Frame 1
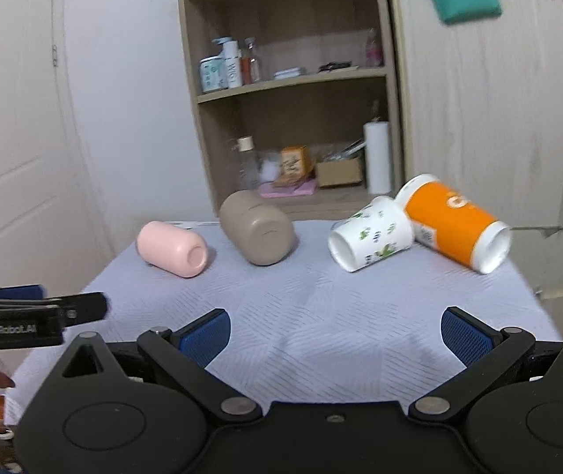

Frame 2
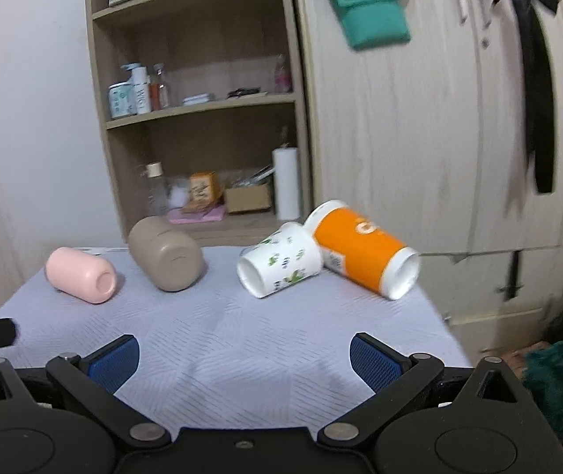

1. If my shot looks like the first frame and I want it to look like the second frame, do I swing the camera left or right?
Right.
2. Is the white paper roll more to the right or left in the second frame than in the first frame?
Left.
